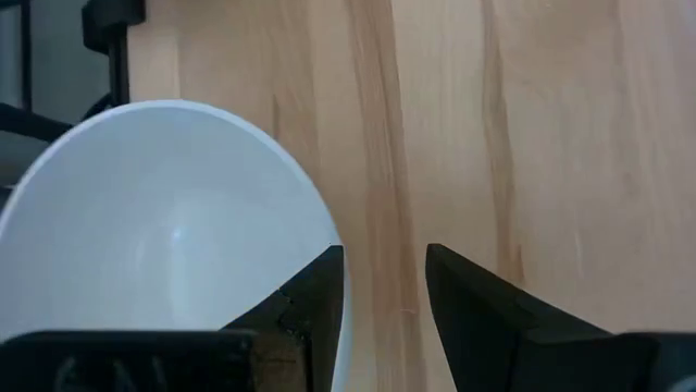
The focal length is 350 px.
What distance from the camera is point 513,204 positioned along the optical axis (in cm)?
15.5

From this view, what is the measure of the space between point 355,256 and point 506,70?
0.11 metres

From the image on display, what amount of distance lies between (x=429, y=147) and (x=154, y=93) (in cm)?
18.9

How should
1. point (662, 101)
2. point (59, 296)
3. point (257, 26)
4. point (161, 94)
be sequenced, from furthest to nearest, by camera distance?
point (161, 94)
point (257, 26)
point (59, 296)
point (662, 101)

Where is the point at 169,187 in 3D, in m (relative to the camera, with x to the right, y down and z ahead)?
(-0.092, -0.005, 0.177)

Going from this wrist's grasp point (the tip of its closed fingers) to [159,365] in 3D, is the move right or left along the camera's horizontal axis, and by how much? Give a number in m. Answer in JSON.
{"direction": "left", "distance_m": 0.030}

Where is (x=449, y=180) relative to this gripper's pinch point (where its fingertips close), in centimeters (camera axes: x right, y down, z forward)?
(3.6, -2.7, 5.6)

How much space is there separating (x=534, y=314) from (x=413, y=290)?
0.11 m

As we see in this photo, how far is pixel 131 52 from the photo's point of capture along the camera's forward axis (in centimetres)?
24.6

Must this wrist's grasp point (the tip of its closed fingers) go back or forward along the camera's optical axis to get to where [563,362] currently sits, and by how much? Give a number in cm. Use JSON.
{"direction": "back", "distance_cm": 6.2}

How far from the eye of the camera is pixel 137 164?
0.540ft

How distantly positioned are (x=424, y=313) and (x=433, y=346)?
16 millimetres

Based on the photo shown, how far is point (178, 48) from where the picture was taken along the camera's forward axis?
9.07 inches

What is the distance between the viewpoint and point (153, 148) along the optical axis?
0.16 metres

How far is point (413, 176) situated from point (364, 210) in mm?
30

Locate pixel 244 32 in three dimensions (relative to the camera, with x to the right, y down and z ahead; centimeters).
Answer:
(-6.4, -10.0, 21.1)

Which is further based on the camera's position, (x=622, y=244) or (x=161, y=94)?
(x=161, y=94)

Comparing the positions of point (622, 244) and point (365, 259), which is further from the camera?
point (365, 259)

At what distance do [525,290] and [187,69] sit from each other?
232 mm

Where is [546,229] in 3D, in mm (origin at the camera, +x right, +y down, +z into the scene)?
(84, 13, 150)

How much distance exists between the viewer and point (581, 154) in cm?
14.6

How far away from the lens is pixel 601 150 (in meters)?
0.14

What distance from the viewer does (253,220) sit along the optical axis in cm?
17.9

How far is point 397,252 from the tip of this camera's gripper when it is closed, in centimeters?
6.6

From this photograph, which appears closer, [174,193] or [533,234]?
[533,234]

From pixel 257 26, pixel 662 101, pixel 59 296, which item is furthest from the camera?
pixel 257 26

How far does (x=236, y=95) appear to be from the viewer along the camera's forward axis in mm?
212
